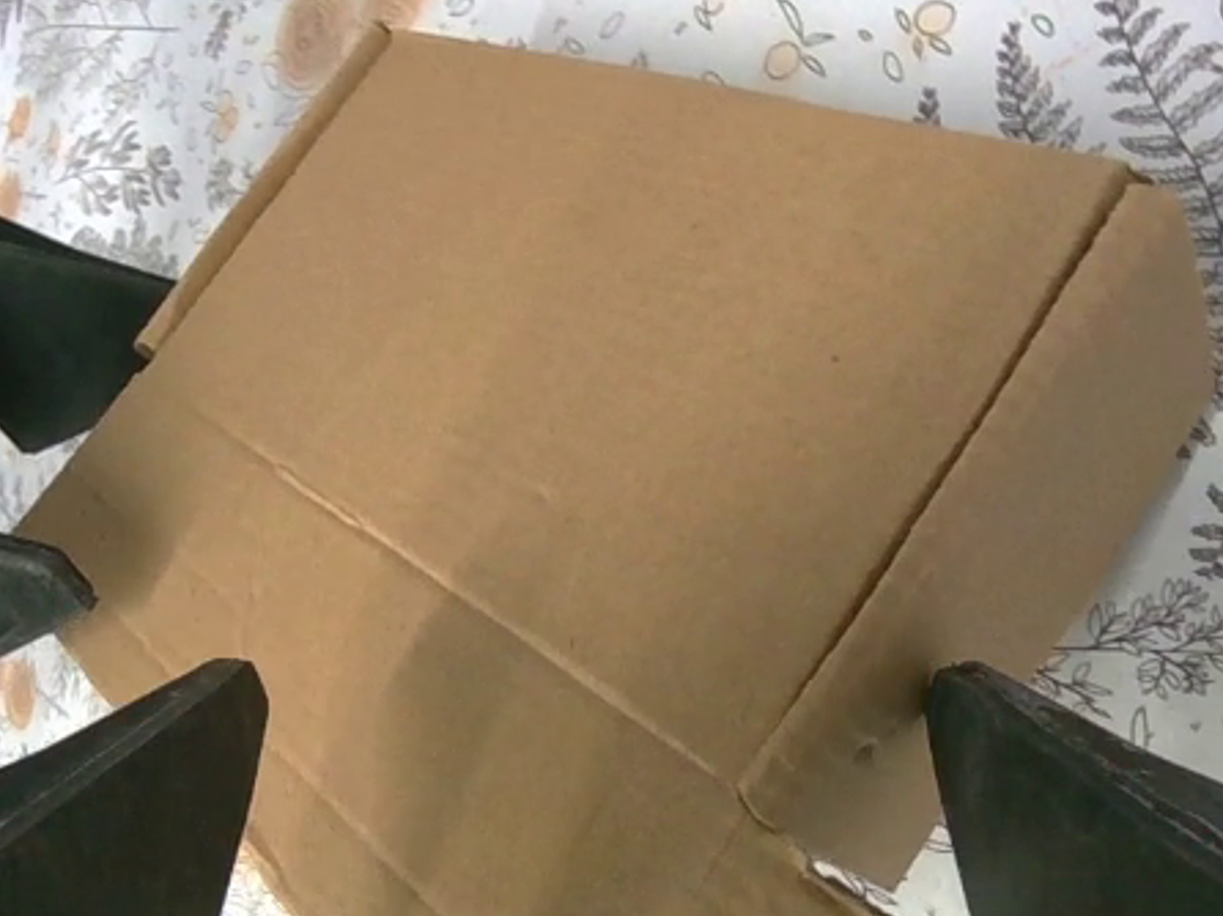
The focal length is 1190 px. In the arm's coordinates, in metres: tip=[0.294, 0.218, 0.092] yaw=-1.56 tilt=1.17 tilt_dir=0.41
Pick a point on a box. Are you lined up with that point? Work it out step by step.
Box: pixel (659, 410)
Going straight down, the gripper lands at: (603, 685)
Gap right in the image ≈ 0.000 m
Gap up in the image ≈ 0.038 m
Image right, in the arm's axes = (cos(yaw), sin(yaw)) = (cos(-1.56), sin(-1.56)) = (0.011, -1.000)
Image up, in the arm's axes = (-sin(yaw), cos(yaw)) = (1.000, 0.011)
Move = gap right * image right + gap up * image up = 0.000 * (0.011, -1.000) + 0.038 * (1.000, 0.011) = (0.038, 0.000) m
Goal = tip + move = (0.294, 0.218) + (0.038, 0.000) = (0.332, 0.218) m
Length of the move = sqrt(0.038^2 + 0.000^2) = 0.038 m
Lined up (within 0.02 m)? 0.038 >= 0.02, so no
